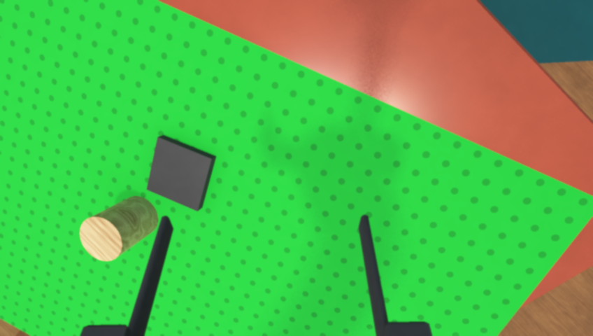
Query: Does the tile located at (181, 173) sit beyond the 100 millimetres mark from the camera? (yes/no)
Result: yes
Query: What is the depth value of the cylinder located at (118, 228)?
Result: 300 millimetres
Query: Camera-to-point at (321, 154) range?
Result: 298 millimetres
